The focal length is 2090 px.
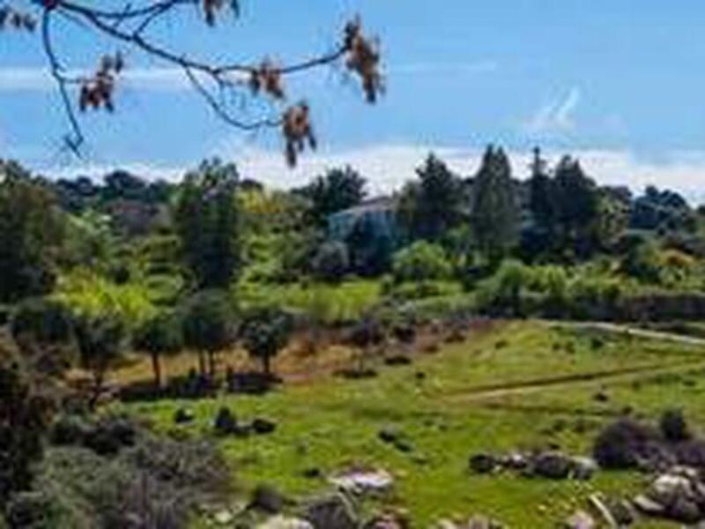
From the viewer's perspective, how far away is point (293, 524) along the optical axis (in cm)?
5281

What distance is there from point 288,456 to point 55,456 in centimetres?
1468

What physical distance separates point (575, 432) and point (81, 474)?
27.7m

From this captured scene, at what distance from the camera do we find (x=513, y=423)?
7394 centimetres

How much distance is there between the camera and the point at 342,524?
53875 mm

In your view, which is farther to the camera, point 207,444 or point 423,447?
point 423,447

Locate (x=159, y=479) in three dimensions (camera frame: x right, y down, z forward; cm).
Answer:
(-478, 533, 5184)

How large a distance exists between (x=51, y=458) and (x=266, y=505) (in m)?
6.81

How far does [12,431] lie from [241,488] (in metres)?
14.7

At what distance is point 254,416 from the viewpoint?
7238cm

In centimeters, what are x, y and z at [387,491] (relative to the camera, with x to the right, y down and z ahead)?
(102, 663, 6100)

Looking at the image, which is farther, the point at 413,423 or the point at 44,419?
the point at 413,423

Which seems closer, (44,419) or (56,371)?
(44,419)

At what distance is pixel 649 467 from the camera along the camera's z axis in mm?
67938

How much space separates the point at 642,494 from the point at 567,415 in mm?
11966

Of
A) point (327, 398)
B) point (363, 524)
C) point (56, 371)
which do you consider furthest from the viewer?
point (327, 398)

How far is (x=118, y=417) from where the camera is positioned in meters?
60.6

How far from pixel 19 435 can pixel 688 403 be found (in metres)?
40.8

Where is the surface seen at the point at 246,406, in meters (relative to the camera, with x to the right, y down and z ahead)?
(-3.82, 5.12, 75.06)

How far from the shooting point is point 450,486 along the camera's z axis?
62188mm

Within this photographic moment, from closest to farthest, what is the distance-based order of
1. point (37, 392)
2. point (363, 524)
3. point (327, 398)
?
point (37, 392)
point (363, 524)
point (327, 398)

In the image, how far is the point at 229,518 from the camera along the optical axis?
5291cm

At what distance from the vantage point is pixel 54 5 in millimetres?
8328
